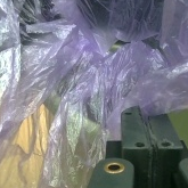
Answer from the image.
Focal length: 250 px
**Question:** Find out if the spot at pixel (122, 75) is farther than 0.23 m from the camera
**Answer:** no

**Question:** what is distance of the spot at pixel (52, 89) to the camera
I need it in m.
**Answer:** 0.173 m

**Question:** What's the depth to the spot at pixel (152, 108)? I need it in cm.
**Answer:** 11.5 cm

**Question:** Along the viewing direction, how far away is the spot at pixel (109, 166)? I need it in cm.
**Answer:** 7.0 cm

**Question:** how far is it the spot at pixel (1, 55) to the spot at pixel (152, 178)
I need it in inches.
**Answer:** 5.0 in

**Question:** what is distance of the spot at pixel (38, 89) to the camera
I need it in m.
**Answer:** 0.172 m

